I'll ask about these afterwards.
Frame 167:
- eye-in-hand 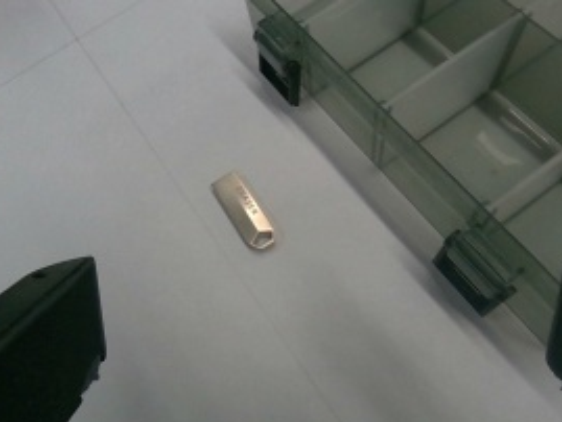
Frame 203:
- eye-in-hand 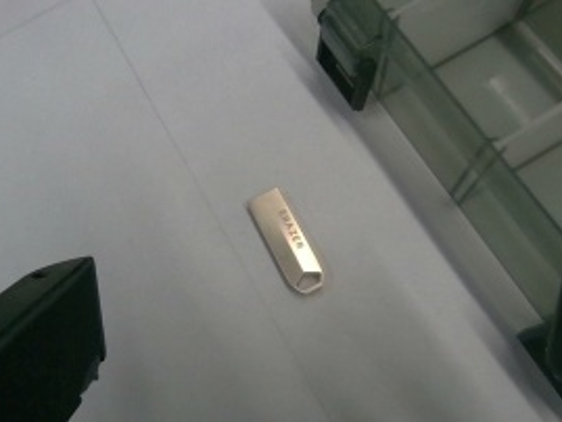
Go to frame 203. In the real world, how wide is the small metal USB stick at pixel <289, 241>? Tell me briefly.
Just about 1.3 centimetres.
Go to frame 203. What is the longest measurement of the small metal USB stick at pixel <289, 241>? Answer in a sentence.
It's about 3.9 centimetres long.
